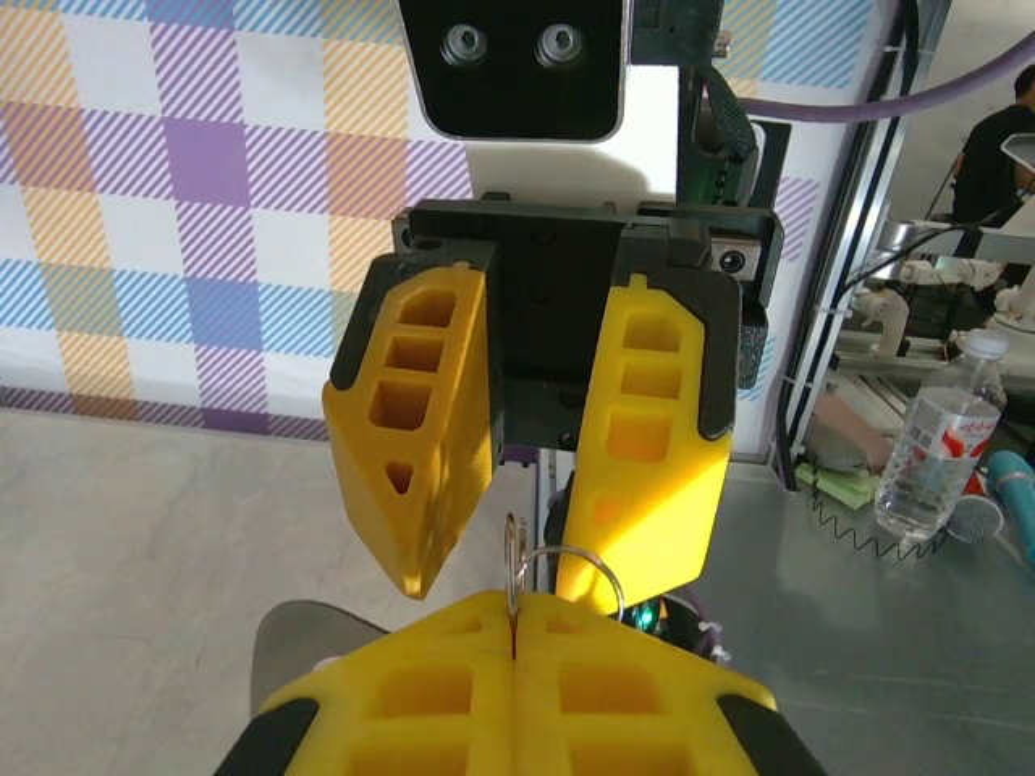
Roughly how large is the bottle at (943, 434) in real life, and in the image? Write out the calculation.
Real span ≈ 22.8 cm
Edge pixels: (896, 536), (991, 332)
Span in the image = √((991 - 896)² + (536 - 332)²) = 225 px
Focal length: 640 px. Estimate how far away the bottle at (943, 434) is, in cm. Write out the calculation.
Distance = focal length × real span / span in the image = 640 × 22.8 / 225 = 64.9 cm
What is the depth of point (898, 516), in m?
0.68
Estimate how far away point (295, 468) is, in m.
0.70
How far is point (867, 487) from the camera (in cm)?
72.6
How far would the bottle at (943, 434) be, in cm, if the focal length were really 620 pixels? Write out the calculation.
Distance = focal length × real span / span in the image = 620 × 22.8 / 225 = 62.8 cm
